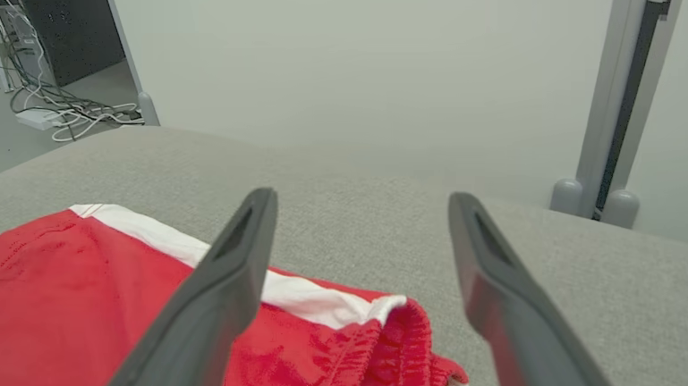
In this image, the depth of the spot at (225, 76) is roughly 35.3 in.
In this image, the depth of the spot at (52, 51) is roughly 74.3 in.
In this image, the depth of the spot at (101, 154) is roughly 20.8 in.
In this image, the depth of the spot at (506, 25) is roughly 21.6 in.
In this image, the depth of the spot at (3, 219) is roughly 16.1 in.
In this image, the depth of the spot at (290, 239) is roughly 13.4 in.
